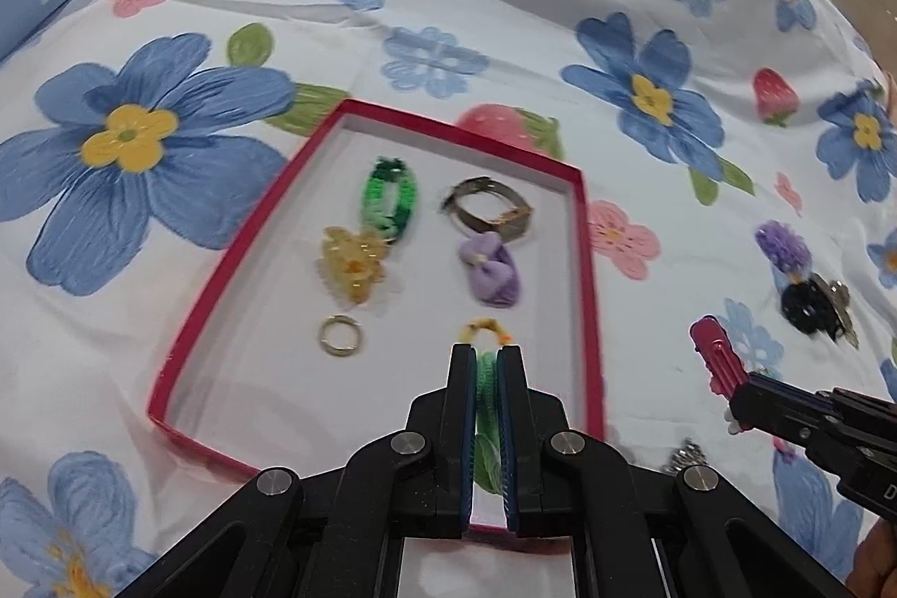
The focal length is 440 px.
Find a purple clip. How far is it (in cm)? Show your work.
Position in the image: (494, 271)
Edge pixels: (477, 233), (503, 308)
Size in pixels = sqrt((503 - 477)**2 + (308 - 233)**2) = 79 px
Physical size ~ 5.3 cm
Depth = focal length * physical size / size in pixels = 440 * 5.3 / 79 = 29.5 cm
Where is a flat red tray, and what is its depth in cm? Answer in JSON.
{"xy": [585, 278], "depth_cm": 28.6}
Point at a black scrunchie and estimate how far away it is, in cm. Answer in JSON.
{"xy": [810, 307], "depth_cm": 39.3}
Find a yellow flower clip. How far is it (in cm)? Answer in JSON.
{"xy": [353, 264], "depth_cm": 23.4}
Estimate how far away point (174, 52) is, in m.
0.299
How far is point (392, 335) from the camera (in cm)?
23.7
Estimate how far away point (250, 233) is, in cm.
22.6
